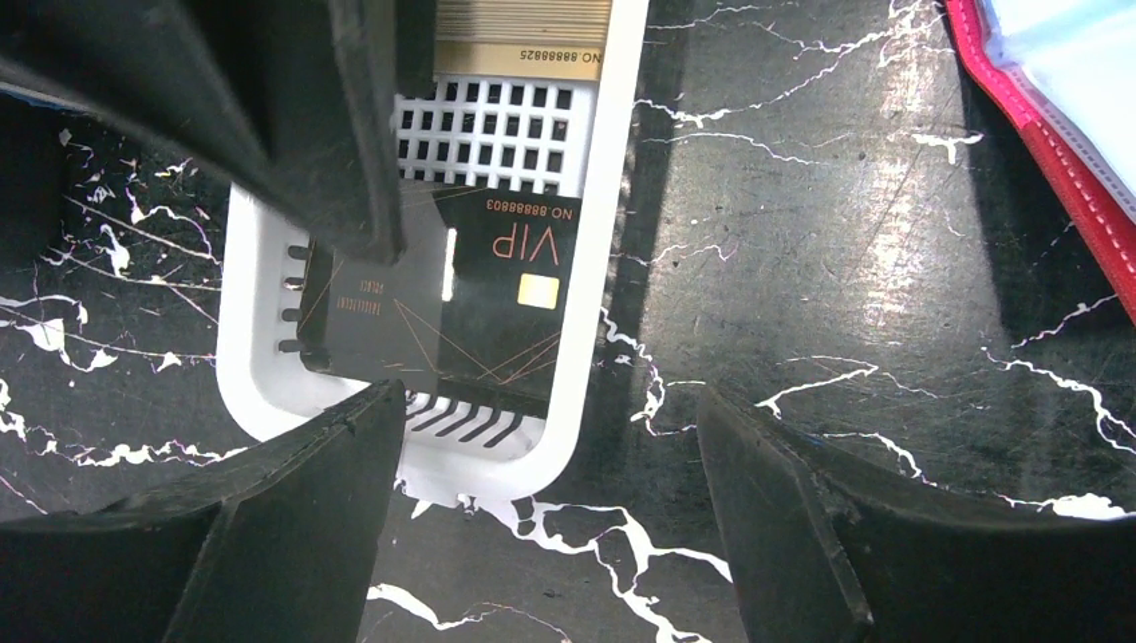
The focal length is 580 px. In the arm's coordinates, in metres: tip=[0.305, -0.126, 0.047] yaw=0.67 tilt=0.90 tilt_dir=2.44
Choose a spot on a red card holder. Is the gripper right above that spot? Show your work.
Red card holder: at (1101, 221)
Spot straight below the gripper: (548, 395)
Offset right in the image: about 0.122 m
Offset up in the image: about 0.040 m
Image right, in the arm's axes = (cos(yaw), sin(yaw)) = (cos(0.67), sin(0.67)) = (0.784, 0.621)
Image up, in the arm's axes = (-sin(yaw), cos(yaw)) = (-0.621, 0.784)
Move = offset right * image right + offset up * image up = 0.122 * (0.784, 0.621) + 0.040 * (-0.621, 0.784) = (0.071, 0.107) m
Goal = tip + move = (0.305, -0.126) + (0.071, 0.107) = (0.376, -0.019) m
Distance to move = sqrt(0.071^2 + 0.107^2) = 0.128 m
Lined up (within 0.02 m)? 0.128 >= 0.02, so no
